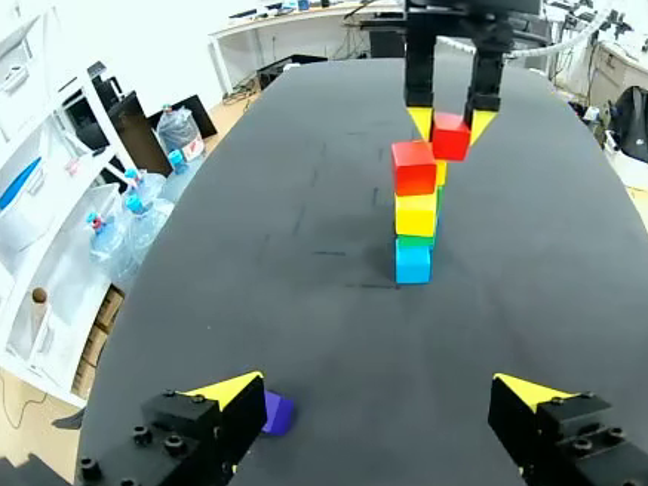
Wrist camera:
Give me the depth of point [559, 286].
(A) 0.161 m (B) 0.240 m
B

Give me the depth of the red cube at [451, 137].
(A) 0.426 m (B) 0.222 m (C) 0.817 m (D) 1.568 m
B

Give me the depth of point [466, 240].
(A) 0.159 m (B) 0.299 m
B

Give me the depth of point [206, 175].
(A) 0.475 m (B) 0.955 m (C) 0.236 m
A

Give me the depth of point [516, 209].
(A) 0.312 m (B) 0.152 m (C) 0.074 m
A

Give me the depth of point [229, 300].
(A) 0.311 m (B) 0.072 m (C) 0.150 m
A

